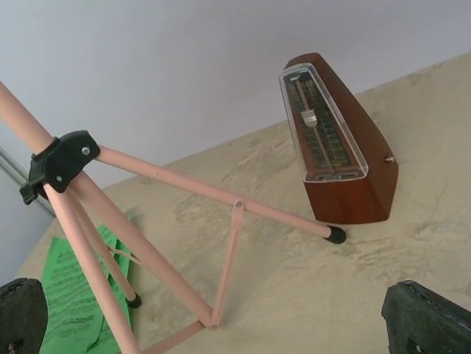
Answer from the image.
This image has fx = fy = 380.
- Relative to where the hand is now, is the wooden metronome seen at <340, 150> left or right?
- right
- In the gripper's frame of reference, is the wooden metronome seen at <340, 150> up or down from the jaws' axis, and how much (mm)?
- 89 mm down
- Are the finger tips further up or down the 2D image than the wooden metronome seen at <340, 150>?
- down
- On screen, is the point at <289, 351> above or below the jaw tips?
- below
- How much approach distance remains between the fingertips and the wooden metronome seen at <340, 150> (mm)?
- 315 mm
